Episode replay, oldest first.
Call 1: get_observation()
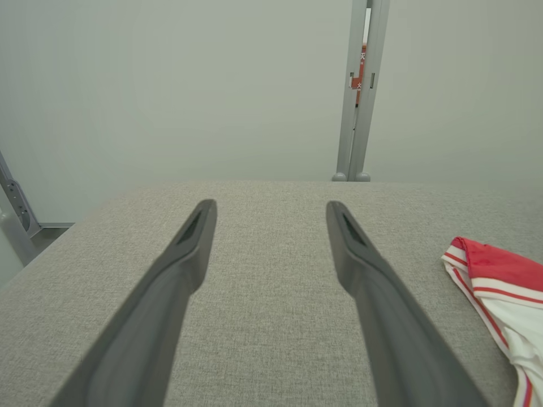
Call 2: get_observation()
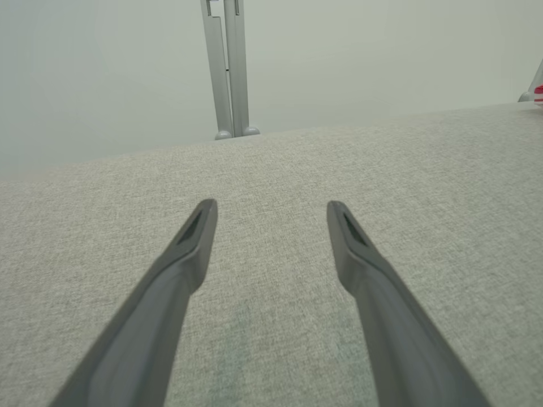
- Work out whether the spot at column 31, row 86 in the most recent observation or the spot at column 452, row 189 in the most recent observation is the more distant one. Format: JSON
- {"result": "spot at column 31, row 86 in the most recent observation"}
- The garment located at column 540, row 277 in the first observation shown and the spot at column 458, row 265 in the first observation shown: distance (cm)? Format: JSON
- {"result_cm": 6}
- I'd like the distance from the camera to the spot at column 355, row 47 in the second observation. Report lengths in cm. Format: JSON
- {"result_cm": 60}
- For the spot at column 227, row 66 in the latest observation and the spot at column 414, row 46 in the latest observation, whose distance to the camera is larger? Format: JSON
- {"result": "spot at column 414, row 46 in the latest observation"}
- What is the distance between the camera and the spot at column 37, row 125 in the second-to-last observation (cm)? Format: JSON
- {"result_cm": 72}
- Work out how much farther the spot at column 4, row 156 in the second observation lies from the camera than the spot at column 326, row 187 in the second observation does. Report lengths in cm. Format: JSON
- {"result_cm": 29}
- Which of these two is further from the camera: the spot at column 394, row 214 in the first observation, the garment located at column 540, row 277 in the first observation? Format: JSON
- {"result": "spot at column 394, row 214 in the first observation"}
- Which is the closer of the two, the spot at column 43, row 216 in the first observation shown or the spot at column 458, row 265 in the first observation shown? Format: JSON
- {"result": "spot at column 458, row 265 in the first observation shown"}
